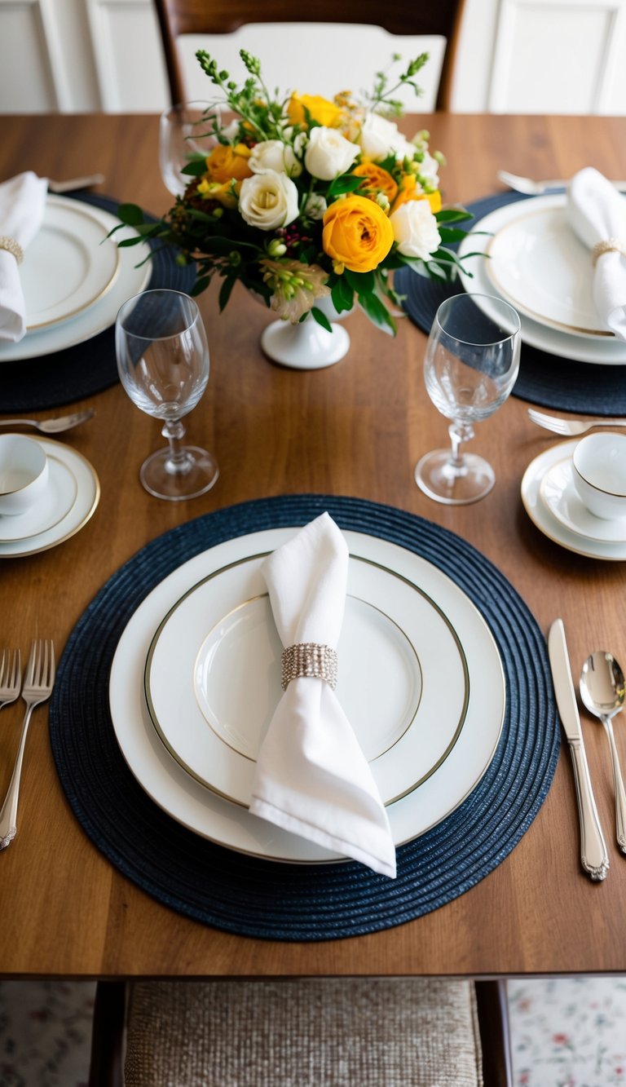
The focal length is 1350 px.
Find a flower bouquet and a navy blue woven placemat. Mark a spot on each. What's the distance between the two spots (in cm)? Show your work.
Flower bouquet: at (308, 200), depth: about 119.9 cm
Navy blue woven placemat: at (267, 881), depth: about 97.7 cm
Gap in the image plane: about 55.0 cm
Depth gap = 119.9 - 97.7 = 22.2 cm
Straight-line distance = sqrt(gap in the image plane^2 + depth gap^2) = sqrt(55.0^2 + 22.2^2) = 59.3 cm
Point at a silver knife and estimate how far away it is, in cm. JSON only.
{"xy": [579, 756], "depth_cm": 103.4}
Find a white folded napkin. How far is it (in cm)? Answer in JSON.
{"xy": [315, 718], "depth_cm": 99.4}
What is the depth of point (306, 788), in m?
0.968
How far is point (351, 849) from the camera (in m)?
0.942
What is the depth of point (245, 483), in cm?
124.0
